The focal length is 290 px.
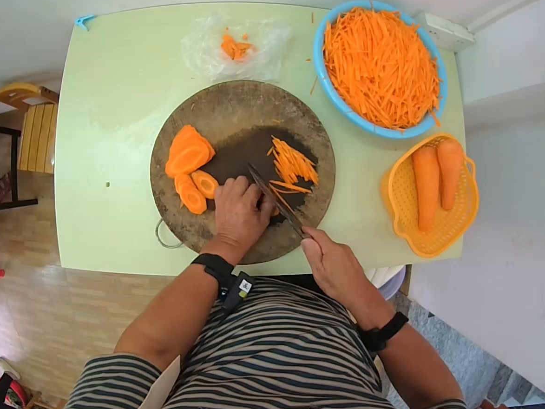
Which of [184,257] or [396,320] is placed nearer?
[396,320]

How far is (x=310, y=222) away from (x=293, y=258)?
0.108m

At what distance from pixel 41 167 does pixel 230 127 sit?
0.928m

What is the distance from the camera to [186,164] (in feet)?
1.547

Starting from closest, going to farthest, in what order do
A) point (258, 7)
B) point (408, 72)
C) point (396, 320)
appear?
point (396, 320)
point (408, 72)
point (258, 7)

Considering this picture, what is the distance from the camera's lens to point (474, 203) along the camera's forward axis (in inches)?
20.18

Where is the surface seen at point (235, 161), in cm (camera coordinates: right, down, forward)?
(-6.5, -7.5, 49.7)

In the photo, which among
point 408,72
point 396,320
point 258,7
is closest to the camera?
point 396,320

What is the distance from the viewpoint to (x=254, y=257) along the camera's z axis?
50.3 centimetres

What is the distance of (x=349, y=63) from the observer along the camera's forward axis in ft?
1.419

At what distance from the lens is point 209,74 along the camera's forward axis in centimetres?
47.6

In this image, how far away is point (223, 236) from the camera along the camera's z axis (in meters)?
0.459

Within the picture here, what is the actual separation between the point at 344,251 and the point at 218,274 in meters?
0.188

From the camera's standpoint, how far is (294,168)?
50.5 cm

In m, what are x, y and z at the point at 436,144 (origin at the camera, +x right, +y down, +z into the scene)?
(0.351, -0.127, 0.533)

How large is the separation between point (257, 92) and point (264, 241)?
26.9cm

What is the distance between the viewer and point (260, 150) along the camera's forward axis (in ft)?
1.646

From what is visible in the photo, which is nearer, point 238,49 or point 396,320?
point 396,320

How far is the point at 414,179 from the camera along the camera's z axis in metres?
0.576

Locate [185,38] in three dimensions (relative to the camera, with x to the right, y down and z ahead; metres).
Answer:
(-0.162, -0.309, 0.452)

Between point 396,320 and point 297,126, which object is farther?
point 297,126

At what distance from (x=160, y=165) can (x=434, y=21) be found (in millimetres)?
659

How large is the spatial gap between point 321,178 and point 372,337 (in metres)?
0.292
